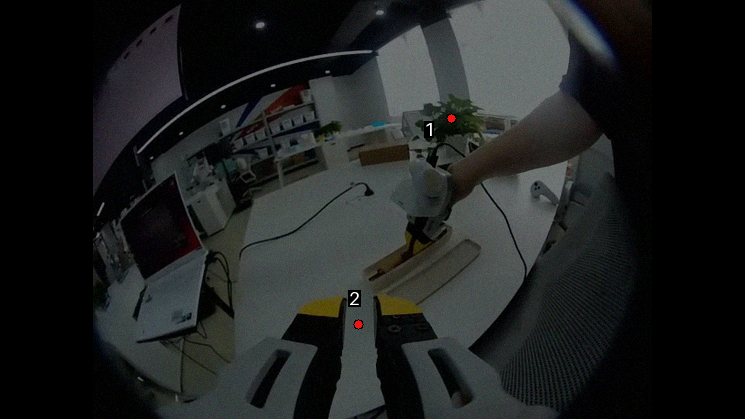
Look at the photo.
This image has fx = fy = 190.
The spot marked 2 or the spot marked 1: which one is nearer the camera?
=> the spot marked 2
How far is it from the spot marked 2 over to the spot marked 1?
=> roughly 101.2 centimeters
